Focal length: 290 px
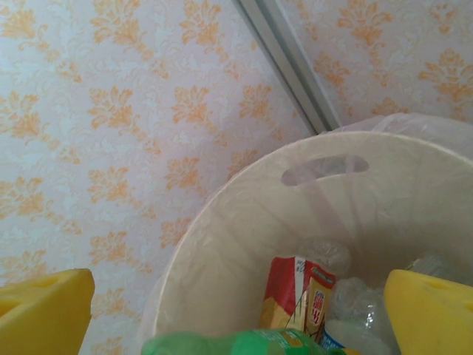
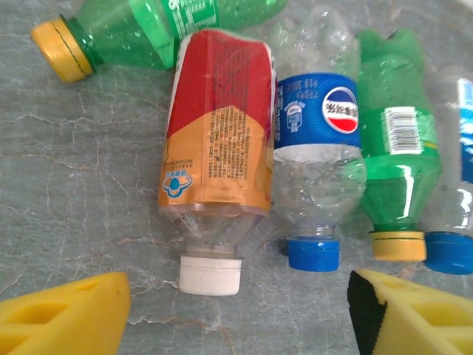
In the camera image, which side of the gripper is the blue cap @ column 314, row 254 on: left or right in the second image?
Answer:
Right.
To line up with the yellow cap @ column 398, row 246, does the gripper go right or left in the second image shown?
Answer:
Right.
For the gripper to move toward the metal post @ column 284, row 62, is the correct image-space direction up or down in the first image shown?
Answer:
Up.
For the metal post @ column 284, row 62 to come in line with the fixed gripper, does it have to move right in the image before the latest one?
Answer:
No.
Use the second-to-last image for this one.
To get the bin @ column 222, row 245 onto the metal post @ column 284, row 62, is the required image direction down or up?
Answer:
Up.
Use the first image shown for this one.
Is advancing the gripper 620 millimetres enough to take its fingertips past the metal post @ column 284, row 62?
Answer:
Yes.
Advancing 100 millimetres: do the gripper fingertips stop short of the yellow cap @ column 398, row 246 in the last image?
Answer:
No.
